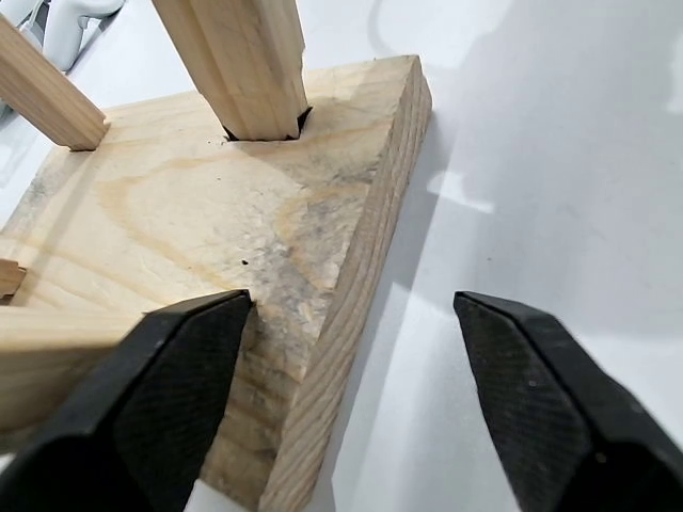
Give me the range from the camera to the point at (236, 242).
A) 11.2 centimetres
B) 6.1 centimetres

A

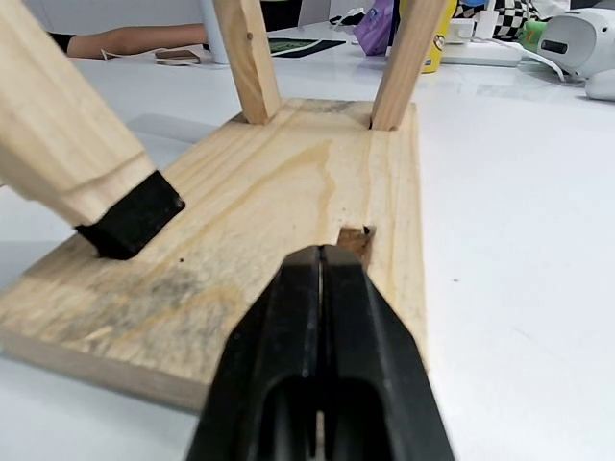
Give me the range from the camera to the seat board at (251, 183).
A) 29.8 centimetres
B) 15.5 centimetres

B

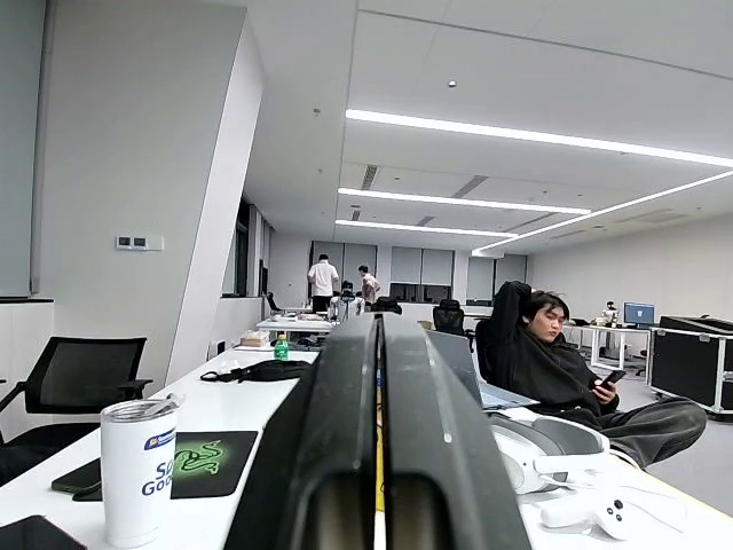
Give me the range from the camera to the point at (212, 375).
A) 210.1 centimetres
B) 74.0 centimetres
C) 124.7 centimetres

C

